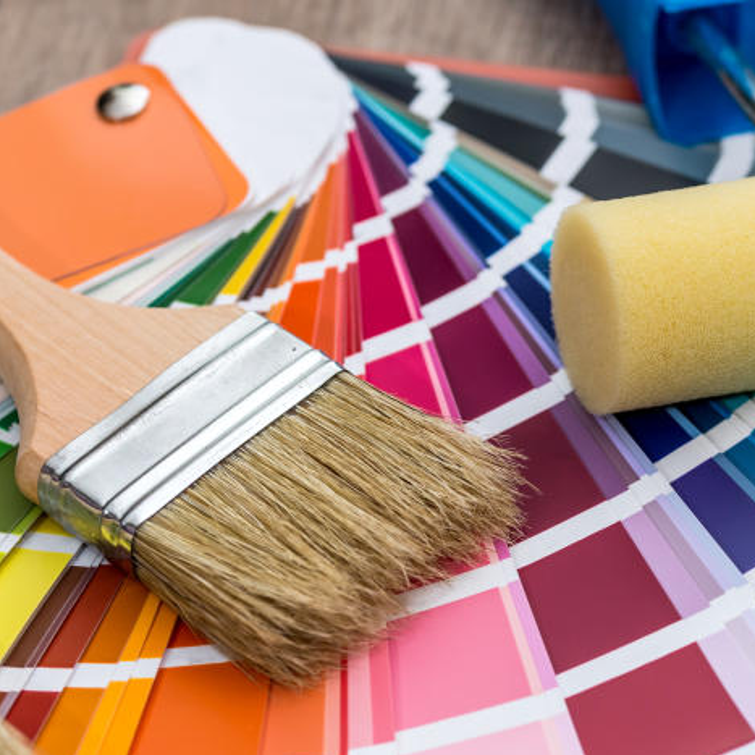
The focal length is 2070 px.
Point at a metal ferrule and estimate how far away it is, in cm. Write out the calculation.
Location: (177, 430)
Endpoints: (60, 521), (299, 340)
Size in pixels = sqrt((299 - 60)^2 + (521 - 340)^2) = 300 px
Real size ≈ 5.0 cm
Depth = focal length * real size / size in pixels = 2070 * 5.0 / 300 = 34.5 cm
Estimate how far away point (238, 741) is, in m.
0.330
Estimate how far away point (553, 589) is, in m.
0.345
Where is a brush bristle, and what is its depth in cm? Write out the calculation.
Location: (325, 526)
Endpoints: (167, 600), (497, 448)
Size in pixels = sqrt((497 - 167)^2 + (600 - 448)^2) = 363 px
Real size ≈ 6.0 cm
Depth = focal length * real size / size in pixels = 2070 * 6.0 / 363 = 34.2 cm
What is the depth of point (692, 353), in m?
0.352
